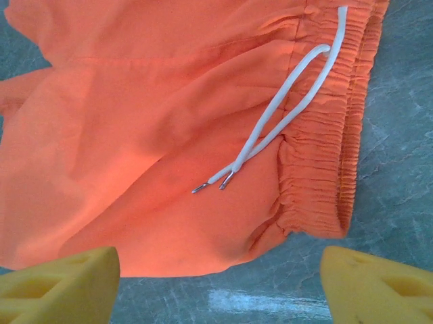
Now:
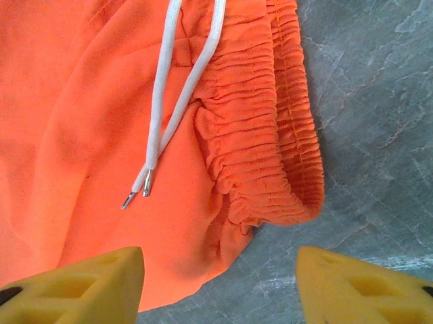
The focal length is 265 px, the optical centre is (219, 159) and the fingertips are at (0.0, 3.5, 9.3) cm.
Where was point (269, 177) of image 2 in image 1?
[325, 202]
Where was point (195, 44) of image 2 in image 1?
[292, 97]
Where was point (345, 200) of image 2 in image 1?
[358, 232]
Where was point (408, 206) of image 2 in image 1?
[401, 247]
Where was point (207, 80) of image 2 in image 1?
[292, 124]
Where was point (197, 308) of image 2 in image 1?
[211, 286]
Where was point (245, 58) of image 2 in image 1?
[325, 119]
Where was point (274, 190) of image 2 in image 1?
[325, 211]
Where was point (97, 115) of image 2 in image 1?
[197, 119]
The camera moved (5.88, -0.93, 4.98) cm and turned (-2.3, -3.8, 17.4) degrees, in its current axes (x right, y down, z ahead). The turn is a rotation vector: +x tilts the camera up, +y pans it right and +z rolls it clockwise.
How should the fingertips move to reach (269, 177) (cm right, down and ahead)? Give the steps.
Same point in image 1: (325, 202)
Lens distortion: small
Corrected for the turn = (325, 202) rotated by (2.3, 3.8, -17.4) degrees = (352, 155)
Disparity in x = 352 − 269 = 83 px
Pixels from centre = 352 − 219 = 133 px
Depth = (focal length × move right − pixels from centre × move ahead) ÷ disparity = (265 × 5.88 − 133 × 4.98) ÷ 83 = (1558.2 − 662.34) ÷ 83 = 895.86 ÷ 83 = 10.8 cm
Right of the camera = (x − centre x) × depth ÷ focal length = (269 − 219) × 10.8 ÷ 265 = 2.0 cm
Down from the camera = (y − centre y) × depth ÷ focal length = (177 − 159) × 10.8 ÷ 265 = 0.7 cm
From the fingertips = (right, down, depth) − fingertips = (2.0, 0.7, 10.8) − (0.0, 3.5, 9.3) = (2.0, -2.8, 1.5) cm
Would the fingertips close on that exact spot? no
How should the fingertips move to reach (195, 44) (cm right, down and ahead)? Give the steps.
Same point in image 1: (292, 97)
Lens distortion: small
Corrected for the turn = (292, 97) rotated by (2.3, 3.8, -17.4) degrees = (288, 62)
Disparity in x = 288 − 195 = 93 px
Pixels from centre = 288 − 219 = 69 px
Depth = (focal length × move right − pixels from centre × move ahead) ÷ disparity = (265 × 5.88 − 69 × 4.98) ÷ 93 = (1558.2 − 343.62) ÷ 93 = 1214.58 ÷ 93 = 13.1 cm
Right of the camera = (x − centre x) × depth ÷ focal length = (195 − 219) × 13.1 ÷ 265 = -1.2 cm
Down from the camera = (y − centre y) × depth ÷ focal length = (44 − 159) × 13.1 ÷ 265 = -5.7 cm
From the fingertips = (right, down, depth) − fingertips = (-1.2, -5.7, 13.1) − (0.0, 3.5, 9.3) = (-1.2, -9.2, 3.8) cm
Would the fingertips close on that exact spot? no
